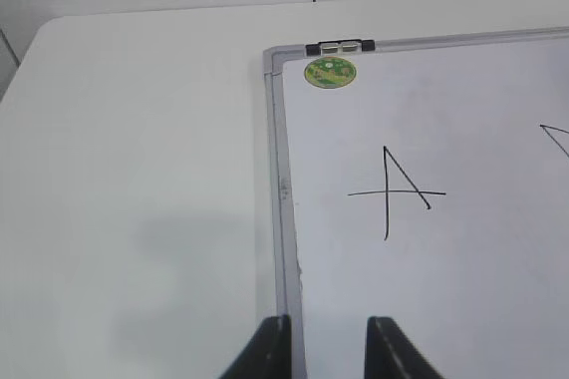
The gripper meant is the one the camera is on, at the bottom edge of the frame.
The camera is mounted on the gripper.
**Does the thin black stroke at (x=545, y=127) lie closer than 300 millimeters to the tips of the claw?**
no

